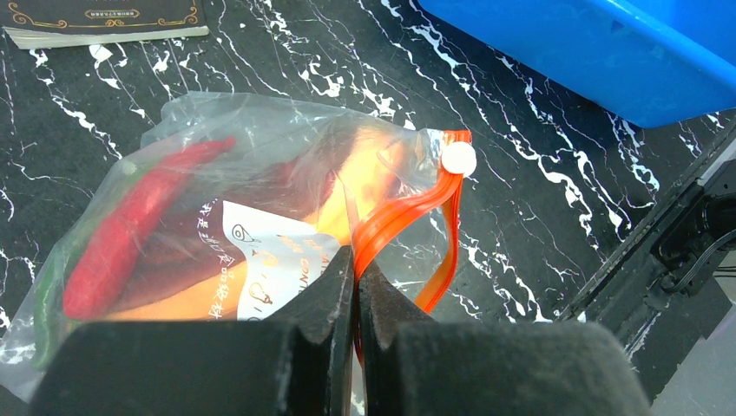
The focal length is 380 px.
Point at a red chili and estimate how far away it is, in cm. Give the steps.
Pixel: (131, 229)
Edges: (68, 316), (196, 144)
Apparent size = sqrt((196 - 68)^2 + (316 - 144)^2) = 214 px
Physical size: about 15.4 cm
Distance = focal length * physical size / apparent size = 380 * 15.4 / 214 = 27.3 cm
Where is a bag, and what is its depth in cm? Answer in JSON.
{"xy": [261, 139], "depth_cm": 31.8}
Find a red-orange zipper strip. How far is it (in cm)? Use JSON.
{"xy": [408, 212], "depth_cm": 13.9}
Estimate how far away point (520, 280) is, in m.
0.369
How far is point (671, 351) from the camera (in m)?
0.398
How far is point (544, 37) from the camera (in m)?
0.364
